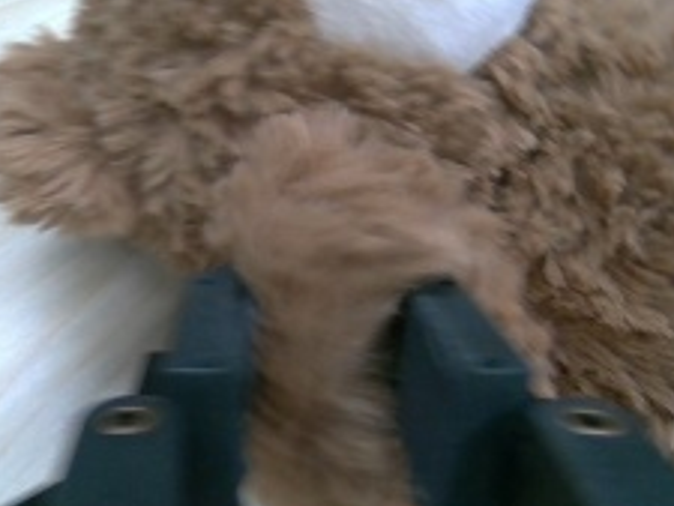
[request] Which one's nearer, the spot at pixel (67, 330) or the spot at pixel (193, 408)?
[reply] The spot at pixel (193, 408).
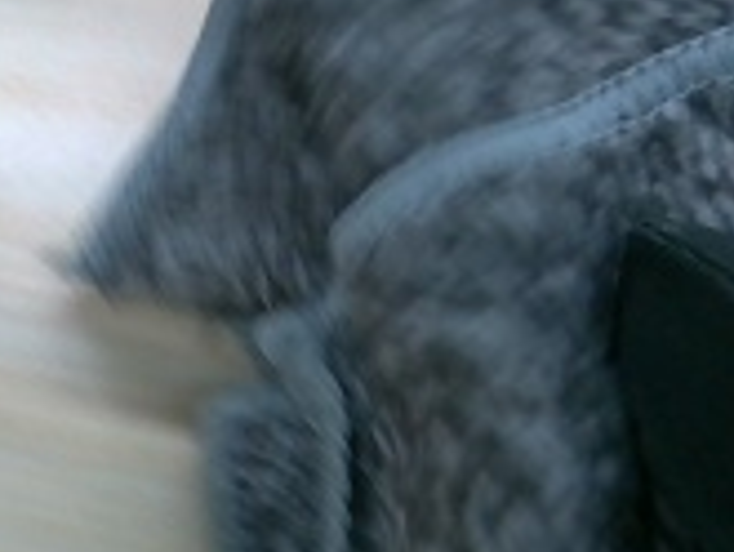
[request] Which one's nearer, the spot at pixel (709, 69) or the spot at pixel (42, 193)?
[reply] The spot at pixel (709, 69).
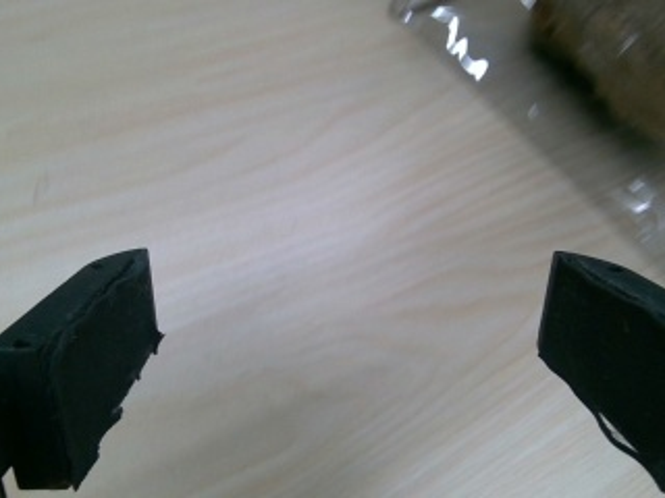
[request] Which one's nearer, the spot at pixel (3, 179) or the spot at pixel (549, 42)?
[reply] The spot at pixel (3, 179).
